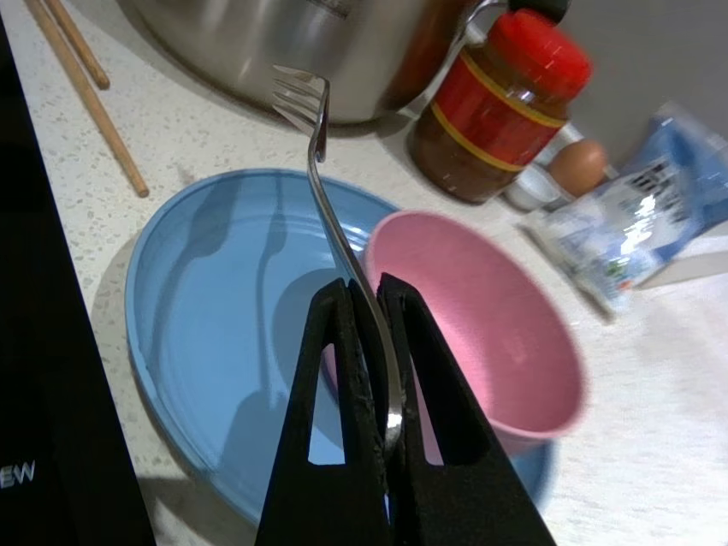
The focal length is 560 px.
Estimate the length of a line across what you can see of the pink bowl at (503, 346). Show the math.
Physical size ≈ 11.7 cm
Edges: (395, 214), (570, 428)
Size in the image = √((570 - 395)² + (428 - 214)²) = 276 px
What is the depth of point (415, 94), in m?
0.390
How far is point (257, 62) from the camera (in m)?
0.327
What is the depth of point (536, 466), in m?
0.238
